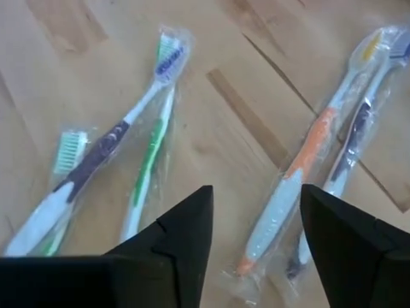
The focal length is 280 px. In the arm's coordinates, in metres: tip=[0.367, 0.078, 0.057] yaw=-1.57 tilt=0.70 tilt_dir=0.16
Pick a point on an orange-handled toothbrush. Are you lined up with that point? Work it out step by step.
Orange-handled toothbrush: pixel (294, 192)
Where the gripper would land if lowered straight down: (268, 217)
Gap right in the picture ≈ 0.017 m
Gap up in the picture ≈ 0.014 m
Picture right, in the arm's axes = (cos(yaw), sin(yaw)) = (cos(-1.57), sin(-1.57)) = (0.001, -1.000)
Picture up, in the arm's axes = (-sin(yaw), cos(yaw)) = (1.000, 0.001)
Move = gap right * picture right + gap up * picture up = 0.017 * (0.001, -1.000) + 0.014 * (1.000, 0.001) = (0.014, -0.017) m
Goal = tip + move = (0.367, 0.078) + (0.014, -0.017) = (0.381, 0.061) m
Length of the move = sqrt(0.014^2 + (-0.017)^2) = 0.022 m
Lined up (within 0.02 m)? 0.022 >= 0.02, so no
